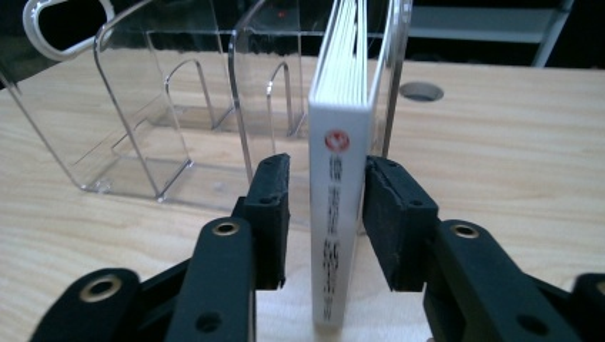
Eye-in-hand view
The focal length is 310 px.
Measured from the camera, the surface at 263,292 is 7 inches away.
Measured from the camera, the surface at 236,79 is 6 inches away.
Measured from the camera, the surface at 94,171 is 10 inches away.
